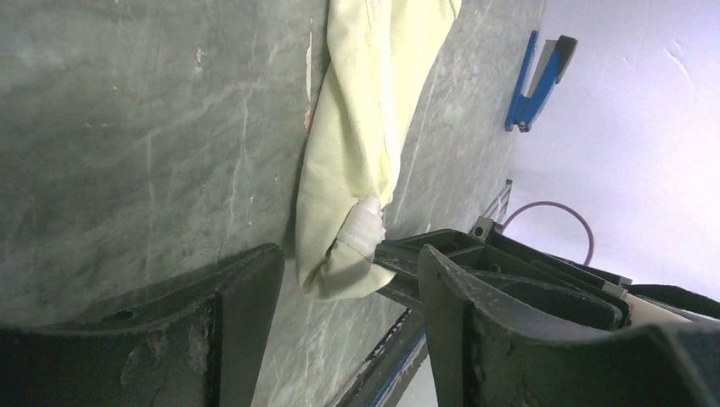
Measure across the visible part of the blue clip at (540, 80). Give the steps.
Real size: about 13.8 cm
Edge pixels: (524, 131), (553, 41)
Size in the image = sqrt((553 - 524)^2 + (131 - 41)^2) = 95 px
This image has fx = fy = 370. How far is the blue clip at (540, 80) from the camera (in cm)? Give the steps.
Distance = focal length * real size / size in the image = 370 * 13.8 / 95 = 53.7 cm
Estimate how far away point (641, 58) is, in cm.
57.5
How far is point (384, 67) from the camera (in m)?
0.160
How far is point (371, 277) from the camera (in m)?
0.171
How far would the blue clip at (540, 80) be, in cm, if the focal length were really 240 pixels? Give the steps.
Distance = focal length * real size / size in the image = 240 * 13.8 / 95 = 34.9 cm
